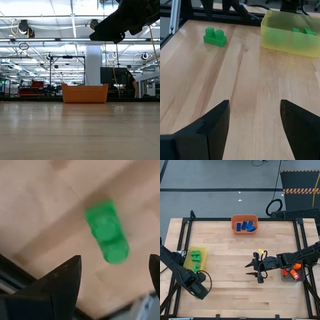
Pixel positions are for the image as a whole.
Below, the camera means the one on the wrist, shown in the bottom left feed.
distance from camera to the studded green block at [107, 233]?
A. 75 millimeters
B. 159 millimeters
B
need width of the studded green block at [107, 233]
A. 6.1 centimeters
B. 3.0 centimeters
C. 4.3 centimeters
B
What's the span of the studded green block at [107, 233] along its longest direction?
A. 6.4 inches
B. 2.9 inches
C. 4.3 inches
B
